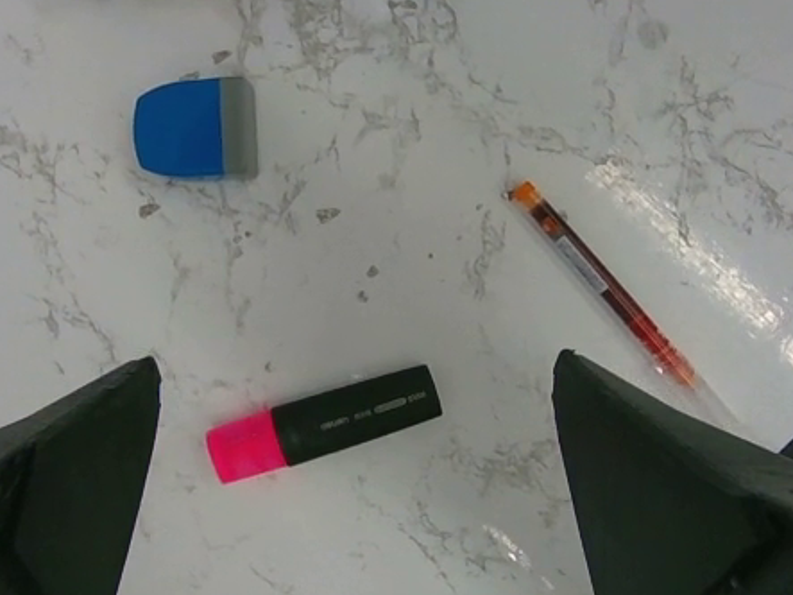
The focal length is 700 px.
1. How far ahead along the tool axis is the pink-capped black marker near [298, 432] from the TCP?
2.6 in from the fingertips.
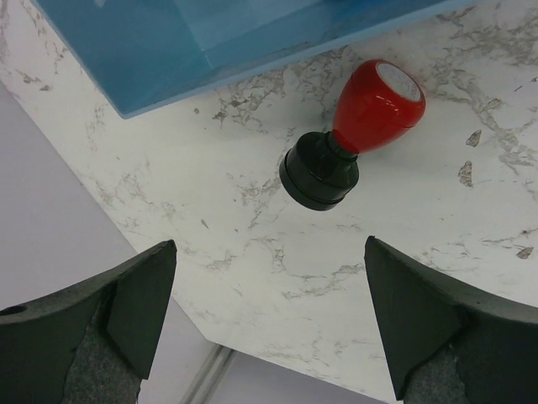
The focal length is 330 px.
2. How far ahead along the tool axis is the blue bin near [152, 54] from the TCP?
3.2 in from the fingertips.
